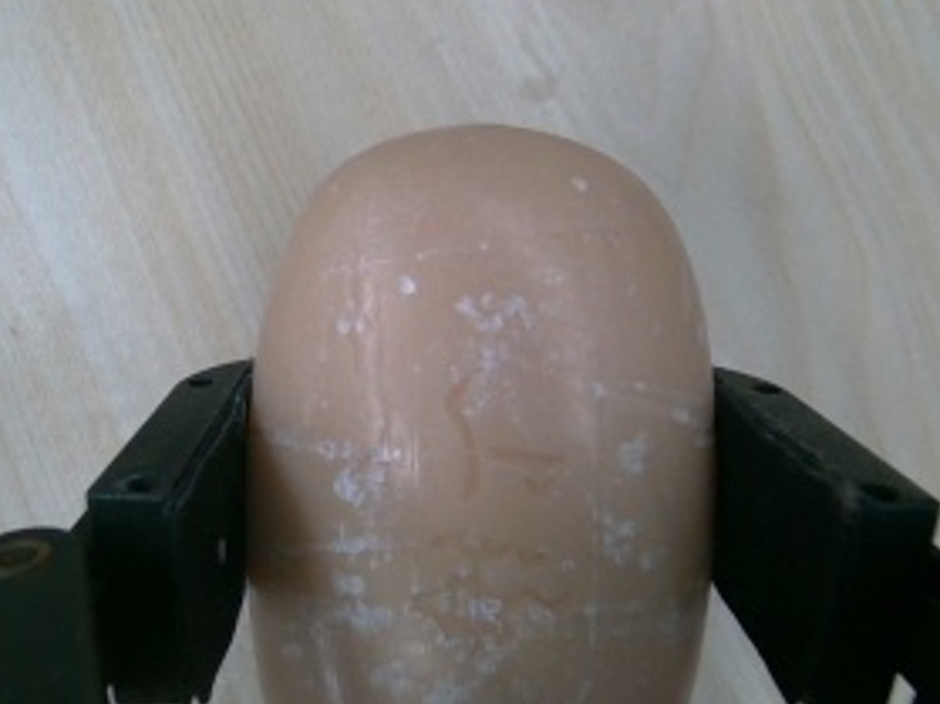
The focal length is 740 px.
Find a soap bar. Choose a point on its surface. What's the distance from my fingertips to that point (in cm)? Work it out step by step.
Where the fingertips would meet: pixel (457, 399), depth ≈ 11.2 cm
Soap bar: pixel (483, 426), depth ≈ 7.2 cm
Forward = object depth − fingertip depth = 7.2 − 11.2 = -4.0 cm
Right of the fingertips ≈ -0.1 cm
Down from the fingertips ≈ 0.0 cm
Straight-line distance = √(forward² + right² + down²) = √((-4.0)² + (-0.1)² + 0.0²) = 4.0 cm
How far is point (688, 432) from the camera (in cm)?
8.0
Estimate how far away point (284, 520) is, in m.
0.078
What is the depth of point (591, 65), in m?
0.158
